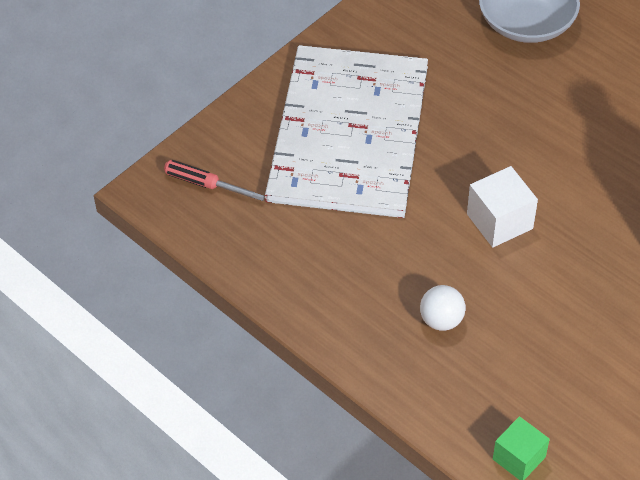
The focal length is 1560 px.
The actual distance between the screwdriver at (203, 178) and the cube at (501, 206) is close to 0.28m.
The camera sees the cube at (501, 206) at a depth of 1.41m.
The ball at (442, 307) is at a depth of 1.35m.
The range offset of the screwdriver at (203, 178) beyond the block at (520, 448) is 0.19m.
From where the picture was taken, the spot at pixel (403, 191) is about 1.46m away.
